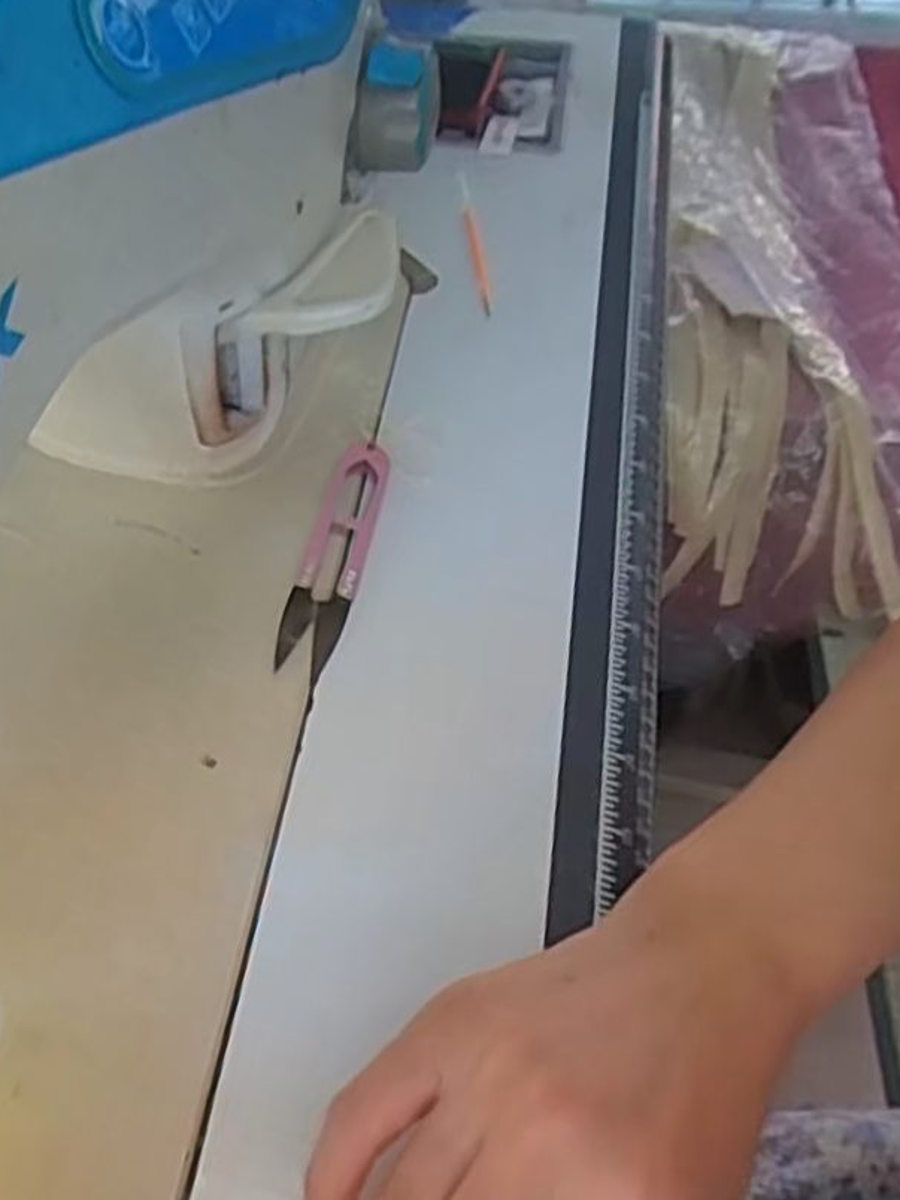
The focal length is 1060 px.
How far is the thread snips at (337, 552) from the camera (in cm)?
38.1
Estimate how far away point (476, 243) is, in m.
0.505
